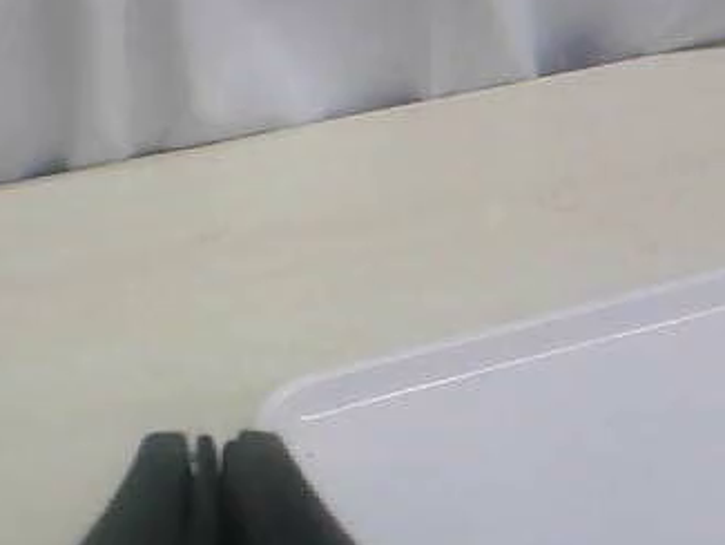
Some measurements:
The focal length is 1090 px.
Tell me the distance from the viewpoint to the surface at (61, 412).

0.449 m from the camera.

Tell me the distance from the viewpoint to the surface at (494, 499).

0.392 m from the camera.

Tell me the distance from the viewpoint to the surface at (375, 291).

0.525 m from the camera.

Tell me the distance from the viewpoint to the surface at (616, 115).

0.683 m from the camera.

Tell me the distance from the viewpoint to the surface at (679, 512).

0.384 m from the camera.

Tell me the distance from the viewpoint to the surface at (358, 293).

0.524 m from the camera.

